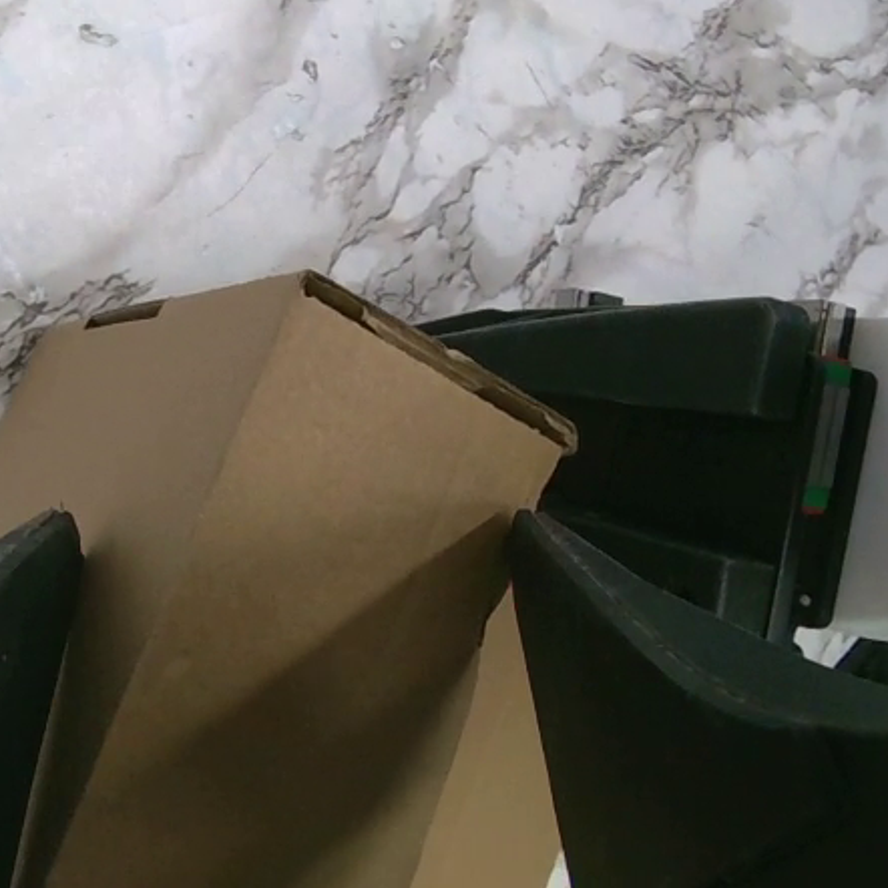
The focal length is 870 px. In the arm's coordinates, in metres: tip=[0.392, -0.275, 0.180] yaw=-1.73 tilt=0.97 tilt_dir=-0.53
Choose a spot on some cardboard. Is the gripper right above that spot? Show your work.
Cardboard: pixel (292, 465)
Where the gripper would land: (291, 530)
Error right in the image: about -0.009 m
Error up in the image: about 0.012 m
Image right, in the arm's axes = (cos(yaw), sin(yaw)) = (cos(-1.73), sin(-1.73)) = (-0.159, -0.987)
Image up, in the arm's axes = (-sin(yaw), cos(yaw)) = (0.987, -0.159)
Move = error right * image right + error up * image up = -0.009 * (-0.159, -0.987) + 0.012 * (0.987, -0.159) = (0.013, 0.007) m
Goal = tip + move = (0.392, -0.275) + (0.013, 0.007) = (0.405, -0.268) m
Length of the move = sqrt(0.013^2 + 0.007^2) = 0.015 m
Lined up (within 0.02 m)? 0.015 < 0.02, so yes
